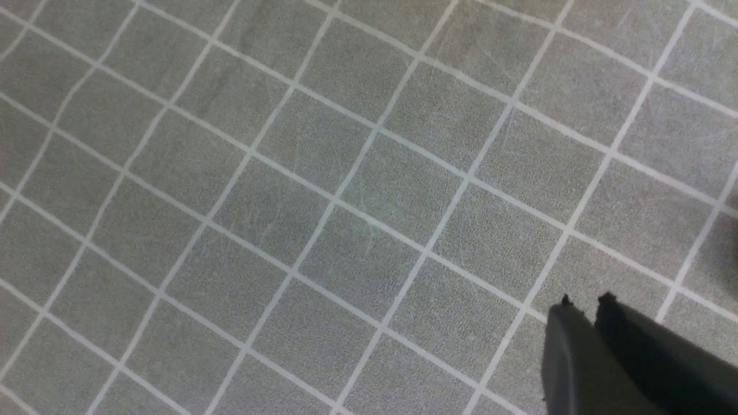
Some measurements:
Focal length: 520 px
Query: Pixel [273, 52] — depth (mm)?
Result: Approximately 261 millimetres.
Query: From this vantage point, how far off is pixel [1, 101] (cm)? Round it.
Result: Looks like 27 centimetres.
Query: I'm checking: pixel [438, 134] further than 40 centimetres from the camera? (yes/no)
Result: no
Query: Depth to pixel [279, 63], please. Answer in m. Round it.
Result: Around 0.26 metres.
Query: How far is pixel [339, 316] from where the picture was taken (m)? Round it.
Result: Somewhere near 0.24 metres.
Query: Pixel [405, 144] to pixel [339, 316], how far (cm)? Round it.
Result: The distance is about 8 centimetres.
